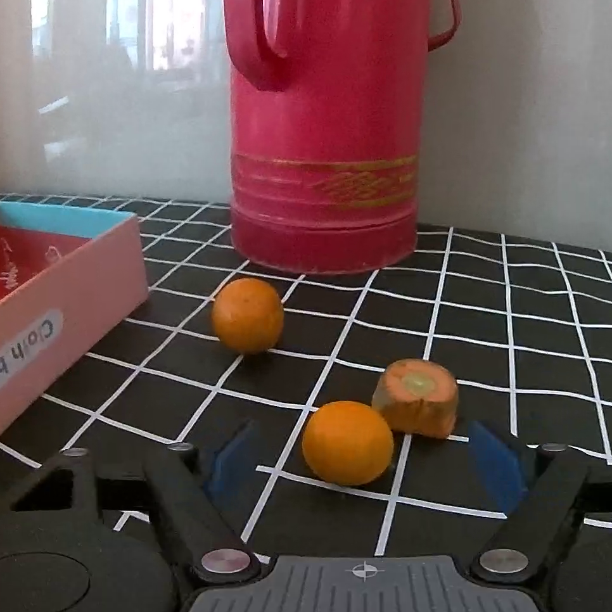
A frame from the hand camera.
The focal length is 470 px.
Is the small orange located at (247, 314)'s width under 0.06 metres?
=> Yes.
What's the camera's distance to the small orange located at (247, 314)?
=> 22.1 centimetres.
